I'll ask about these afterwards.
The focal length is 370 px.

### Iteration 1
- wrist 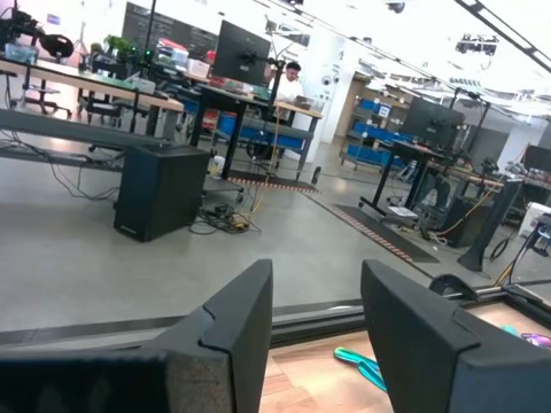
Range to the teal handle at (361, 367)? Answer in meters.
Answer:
About 0.40 metres from the camera.
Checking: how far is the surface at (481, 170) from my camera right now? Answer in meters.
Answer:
Its depth is about 4.52 metres.
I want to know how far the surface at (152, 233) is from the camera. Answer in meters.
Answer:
The surface at (152, 233) sits about 2.37 metres away.

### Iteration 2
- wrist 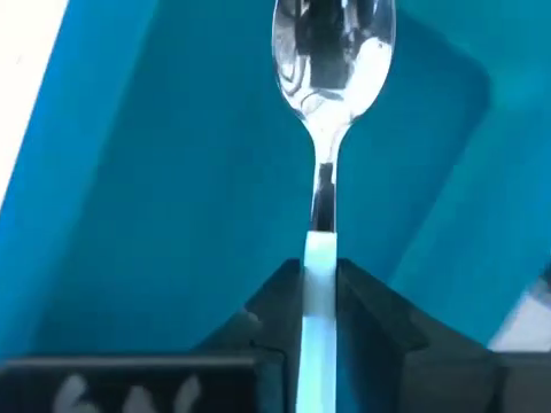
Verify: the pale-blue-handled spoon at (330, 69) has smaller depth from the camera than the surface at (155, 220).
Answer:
Yes.
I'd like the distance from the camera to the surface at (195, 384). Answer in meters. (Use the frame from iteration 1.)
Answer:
Roughly 0.04 metres from the viewpoint.
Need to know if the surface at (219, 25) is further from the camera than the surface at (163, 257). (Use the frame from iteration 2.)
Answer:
No.

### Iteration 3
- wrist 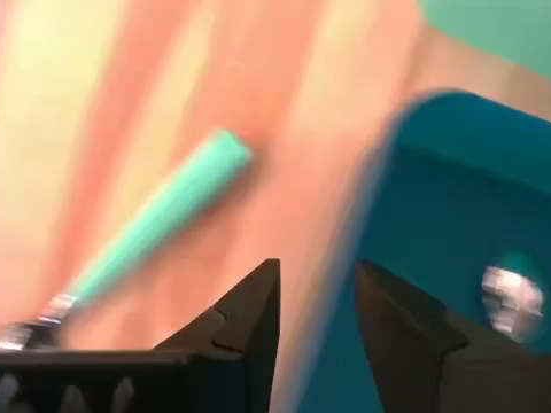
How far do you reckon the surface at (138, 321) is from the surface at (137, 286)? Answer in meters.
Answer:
The distance is about 0.02 metres.

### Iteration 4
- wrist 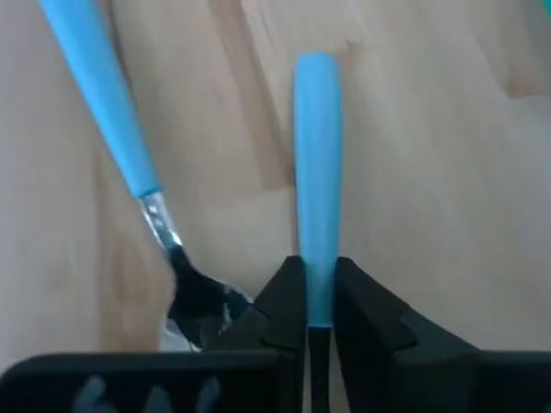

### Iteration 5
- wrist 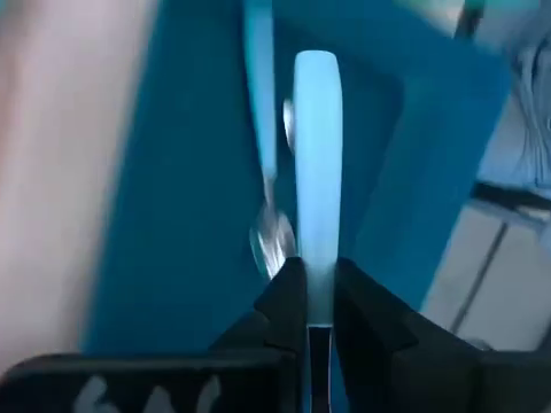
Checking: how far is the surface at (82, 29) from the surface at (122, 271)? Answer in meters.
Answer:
It's about 0.12 metres.
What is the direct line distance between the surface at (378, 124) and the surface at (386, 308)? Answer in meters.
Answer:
0.20 metres
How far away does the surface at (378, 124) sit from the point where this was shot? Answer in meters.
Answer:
The surface at (378, 124) sits about 0.25 metres away.
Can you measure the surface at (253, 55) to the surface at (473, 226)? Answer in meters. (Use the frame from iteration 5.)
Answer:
They're about 1.59 metres apart.
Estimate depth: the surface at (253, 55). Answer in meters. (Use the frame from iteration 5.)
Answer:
Somewhere near 0.19 metres.
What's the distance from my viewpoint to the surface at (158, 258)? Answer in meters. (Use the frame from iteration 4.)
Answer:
Its depth is about 0.09 metres.
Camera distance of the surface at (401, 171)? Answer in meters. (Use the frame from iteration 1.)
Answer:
The camera is 5.06 metres from the surface at (401, 171).
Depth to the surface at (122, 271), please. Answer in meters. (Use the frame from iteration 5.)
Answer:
About 0.20 metres.
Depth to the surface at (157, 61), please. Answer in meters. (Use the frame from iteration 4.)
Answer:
The depth is 0.10 metres.
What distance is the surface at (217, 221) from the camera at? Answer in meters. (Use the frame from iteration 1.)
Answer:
2.98 metres or so.
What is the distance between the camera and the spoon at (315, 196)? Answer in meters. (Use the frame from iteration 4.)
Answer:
It's roughly 0.09 metres from the lens.
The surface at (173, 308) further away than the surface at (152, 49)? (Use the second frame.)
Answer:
Yes.
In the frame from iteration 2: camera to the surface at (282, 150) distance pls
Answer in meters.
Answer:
Looks like 0.17 metres.
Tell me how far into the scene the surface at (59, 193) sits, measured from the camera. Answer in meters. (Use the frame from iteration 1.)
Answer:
That's 2.71 metres.
